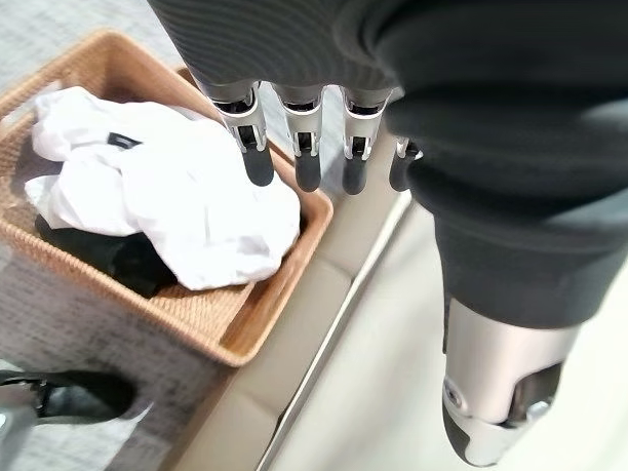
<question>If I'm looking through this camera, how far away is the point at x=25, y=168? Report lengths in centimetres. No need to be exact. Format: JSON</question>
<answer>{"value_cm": 40}</answer>
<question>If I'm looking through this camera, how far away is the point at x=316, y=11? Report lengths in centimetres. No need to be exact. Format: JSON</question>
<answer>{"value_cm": 7}</answer>
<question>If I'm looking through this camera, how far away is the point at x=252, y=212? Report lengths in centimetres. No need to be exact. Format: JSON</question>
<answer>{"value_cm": 45}</answer>
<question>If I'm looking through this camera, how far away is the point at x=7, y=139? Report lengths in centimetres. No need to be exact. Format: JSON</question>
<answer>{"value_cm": 36}</answer>
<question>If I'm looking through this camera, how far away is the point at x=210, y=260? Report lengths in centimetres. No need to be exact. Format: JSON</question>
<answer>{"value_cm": 43}</answer>
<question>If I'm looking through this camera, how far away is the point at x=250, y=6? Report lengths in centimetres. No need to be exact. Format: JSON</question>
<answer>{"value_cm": 7}</answer>
